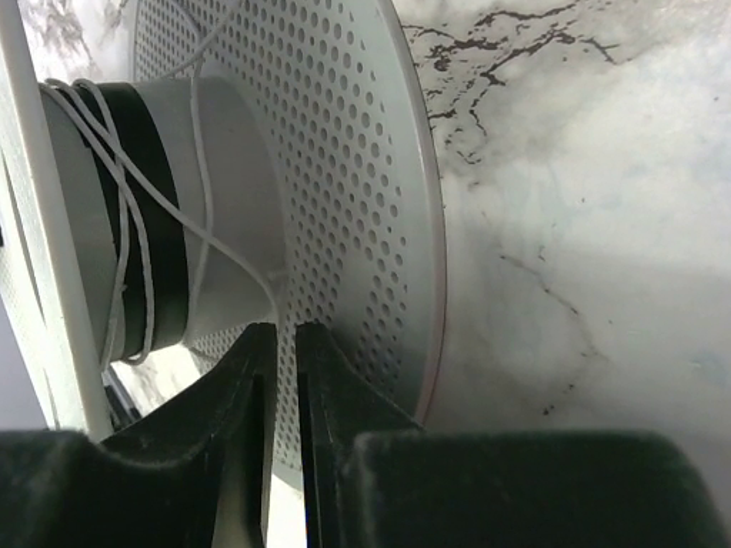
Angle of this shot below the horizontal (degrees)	34
